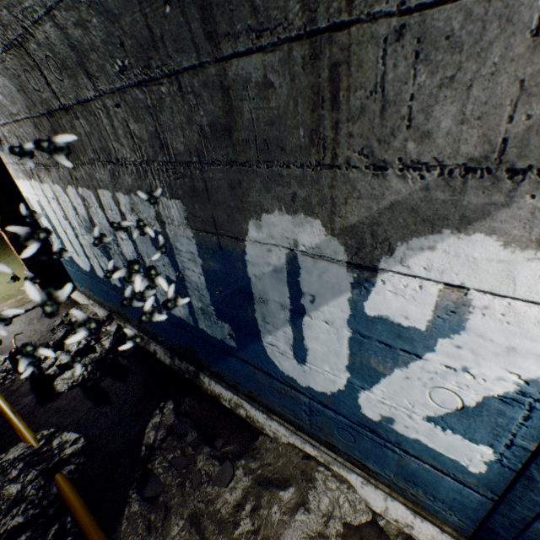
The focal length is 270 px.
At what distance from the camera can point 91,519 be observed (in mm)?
1681

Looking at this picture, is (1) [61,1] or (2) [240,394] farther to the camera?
(2) [240,394]

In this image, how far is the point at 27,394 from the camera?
2641 millimetres

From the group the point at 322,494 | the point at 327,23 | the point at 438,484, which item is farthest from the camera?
the point at 322,494

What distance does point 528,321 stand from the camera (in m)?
0.74

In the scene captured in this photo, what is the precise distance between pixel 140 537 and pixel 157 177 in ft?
6.92

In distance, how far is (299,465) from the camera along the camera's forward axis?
1.79 metres

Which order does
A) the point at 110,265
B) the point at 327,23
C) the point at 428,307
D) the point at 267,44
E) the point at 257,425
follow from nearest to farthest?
1. the point at 110,265
2. the point at 327,23
3. the point at 267,44
4. the point at 428,307
5. the point at 257,425

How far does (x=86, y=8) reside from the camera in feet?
3.46

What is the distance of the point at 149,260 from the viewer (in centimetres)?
201

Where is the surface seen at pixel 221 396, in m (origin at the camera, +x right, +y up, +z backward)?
(-0.41, -1.08, -2.30)

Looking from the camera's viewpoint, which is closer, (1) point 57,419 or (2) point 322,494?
(2) point 322,494

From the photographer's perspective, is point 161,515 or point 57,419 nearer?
point 161,515

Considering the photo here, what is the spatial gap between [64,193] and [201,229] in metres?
1.83

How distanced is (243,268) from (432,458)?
4.05 ft

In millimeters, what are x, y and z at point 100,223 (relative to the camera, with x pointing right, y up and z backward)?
(-1402, 388, -2238)

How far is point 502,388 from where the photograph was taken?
34.3 inches

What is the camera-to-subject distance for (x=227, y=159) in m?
1.10

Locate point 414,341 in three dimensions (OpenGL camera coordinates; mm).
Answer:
(527, -260, -983)

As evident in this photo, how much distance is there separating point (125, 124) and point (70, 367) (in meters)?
2.46

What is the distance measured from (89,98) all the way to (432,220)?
176 centimetres

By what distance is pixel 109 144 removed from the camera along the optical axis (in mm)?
1577

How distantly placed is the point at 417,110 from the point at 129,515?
2.55 metres
